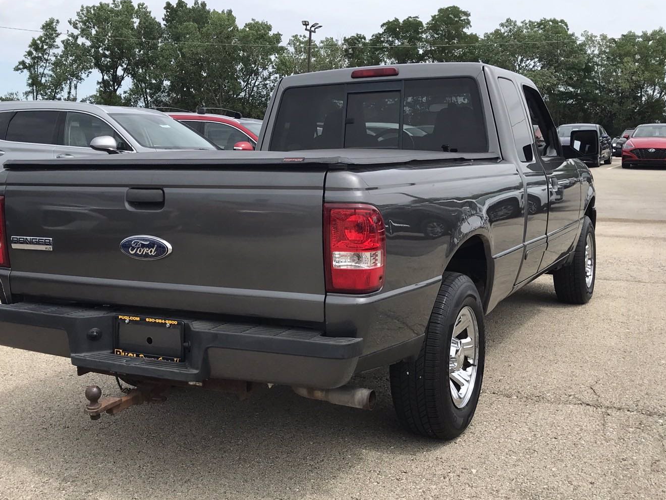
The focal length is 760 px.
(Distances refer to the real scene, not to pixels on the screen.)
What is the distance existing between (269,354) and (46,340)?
113 cm

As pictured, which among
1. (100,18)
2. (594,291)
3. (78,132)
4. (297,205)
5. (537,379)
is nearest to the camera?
(297,205)

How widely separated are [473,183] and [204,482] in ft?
6.43

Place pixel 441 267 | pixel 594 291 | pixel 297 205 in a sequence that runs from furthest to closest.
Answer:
pixel 594 291, pixel 441 267, pixel 297 205

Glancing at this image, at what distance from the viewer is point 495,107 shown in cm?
477

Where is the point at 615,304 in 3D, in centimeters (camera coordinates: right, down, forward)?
(260, 50, 711)

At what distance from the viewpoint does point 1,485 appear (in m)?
3.32

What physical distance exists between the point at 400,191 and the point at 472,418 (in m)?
1.50

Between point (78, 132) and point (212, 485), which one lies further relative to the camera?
point (78, 132)

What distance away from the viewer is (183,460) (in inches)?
142

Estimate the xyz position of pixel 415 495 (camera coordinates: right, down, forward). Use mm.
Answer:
(353, 1044, 3270)

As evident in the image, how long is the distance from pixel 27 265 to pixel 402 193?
5.95 feet

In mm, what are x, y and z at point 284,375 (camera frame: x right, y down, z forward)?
(-191, 492, 2983)

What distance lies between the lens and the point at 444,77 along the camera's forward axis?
482cm

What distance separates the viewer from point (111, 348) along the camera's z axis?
10.9 ft

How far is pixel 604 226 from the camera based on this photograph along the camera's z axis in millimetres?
13125

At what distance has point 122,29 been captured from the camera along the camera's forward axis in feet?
238

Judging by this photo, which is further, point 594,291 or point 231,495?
point 594,291

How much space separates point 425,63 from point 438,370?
2334 mm

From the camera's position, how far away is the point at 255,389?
11.4 feet

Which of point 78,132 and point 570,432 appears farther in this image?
point 78,132

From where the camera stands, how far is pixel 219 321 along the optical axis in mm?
3182

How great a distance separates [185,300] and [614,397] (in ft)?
8.86
